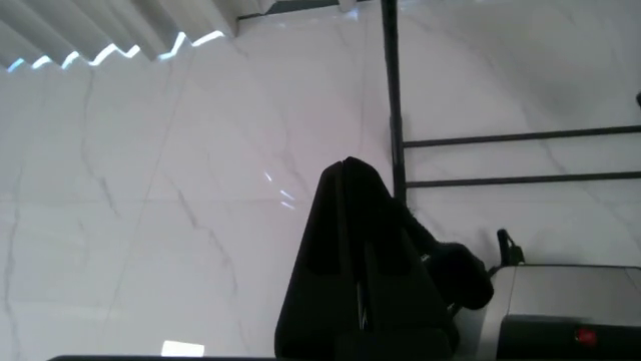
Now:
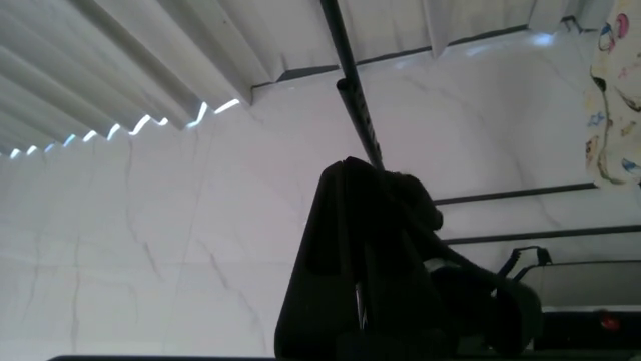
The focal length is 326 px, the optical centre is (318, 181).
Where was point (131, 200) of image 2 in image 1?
[89, 132]
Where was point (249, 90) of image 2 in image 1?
[235, 21]
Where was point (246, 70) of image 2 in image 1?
out of view
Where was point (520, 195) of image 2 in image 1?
[525, 138]
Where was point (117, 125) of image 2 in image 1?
[76, 53]
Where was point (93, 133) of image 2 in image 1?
[46, 59]
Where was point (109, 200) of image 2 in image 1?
[62, 131]
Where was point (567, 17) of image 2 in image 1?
out of view
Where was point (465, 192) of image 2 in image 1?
[467, 134]
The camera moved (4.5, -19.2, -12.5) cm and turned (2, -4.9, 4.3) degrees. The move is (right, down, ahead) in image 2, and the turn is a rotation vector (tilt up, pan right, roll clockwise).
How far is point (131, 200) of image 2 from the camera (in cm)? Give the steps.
Same point in image 1: (89, 132)
Lens distortion: small
Without the rotation = (89, 132) rotated by (-2, 4.9, -4.3) degrees = (127, 161)
Parallax in y = 161 - 200 = -39 px
Pixels from centre = 161 - 181 = -20 px
Depth = (focal length * move down - pixels from centre * move ahead) / parallax = (326 * (-19.2) - (-20) * (-12.5)) / (-39) = (-6259.2 - 250) / (-39) = -6509.2 / (-39) = 166.9 cm
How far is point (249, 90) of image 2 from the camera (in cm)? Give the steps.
Same point in image 1: (235, 21)
Lens distortion: small
Without the rotation = (235, 21) rotated by (-2, 4.9, -4.3) degrees = (254, 43)
Parallax in y = 43 - 90 = -47 px
Pixels from centre = 43 - 181 = -138 px
Depth = (focal length * move down - pixels from centre * move ahead) / parallax = (326 * (-19.2) - (-138) * (-12.5)) / (-47) = (-6259.2 - 1725) / (-47) = -7984.2 / (-47) = 169.9 cm
